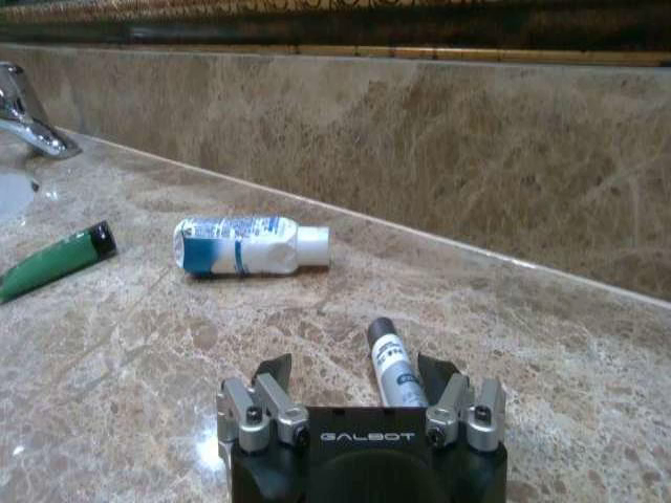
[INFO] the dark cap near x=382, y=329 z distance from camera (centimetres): 22.9
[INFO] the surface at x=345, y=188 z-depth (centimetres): 37.7
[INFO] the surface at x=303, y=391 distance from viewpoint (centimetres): 22.5
